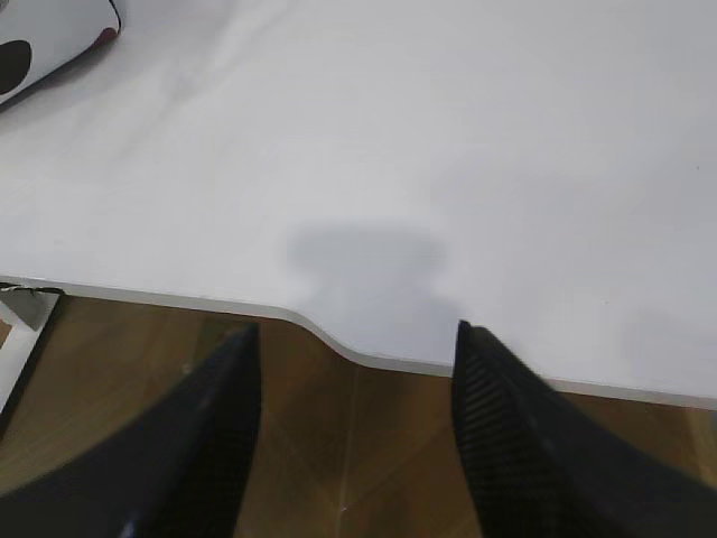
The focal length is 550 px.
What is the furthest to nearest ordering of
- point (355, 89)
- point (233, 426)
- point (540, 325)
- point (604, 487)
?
point (355, 89) > point (540, 325) > point (233, 426) > point (604, 487)

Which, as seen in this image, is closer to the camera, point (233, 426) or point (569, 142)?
point (233, 426)

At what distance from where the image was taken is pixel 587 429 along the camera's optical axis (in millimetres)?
79

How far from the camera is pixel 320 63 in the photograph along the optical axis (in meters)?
0.464

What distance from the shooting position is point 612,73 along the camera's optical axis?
46.5 centimetres

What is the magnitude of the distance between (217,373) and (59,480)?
1.22 inches

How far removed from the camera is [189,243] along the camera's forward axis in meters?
0.365

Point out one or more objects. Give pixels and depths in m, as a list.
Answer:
- curved notch [326,330]: 0.335 m

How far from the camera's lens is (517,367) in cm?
9.8

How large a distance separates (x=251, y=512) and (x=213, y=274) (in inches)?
30.21

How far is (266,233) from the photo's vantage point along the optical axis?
37.1 centimetres

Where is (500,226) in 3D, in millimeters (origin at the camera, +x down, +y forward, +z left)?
(-15, 379, -96)

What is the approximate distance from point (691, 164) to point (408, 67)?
0.230 metres

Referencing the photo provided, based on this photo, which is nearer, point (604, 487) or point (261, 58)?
point (604, 487)

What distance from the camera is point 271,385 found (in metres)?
1.091

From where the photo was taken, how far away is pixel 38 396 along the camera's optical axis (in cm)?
106.2

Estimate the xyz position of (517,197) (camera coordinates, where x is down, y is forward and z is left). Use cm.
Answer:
(-3.6, 39.3, -11.1)
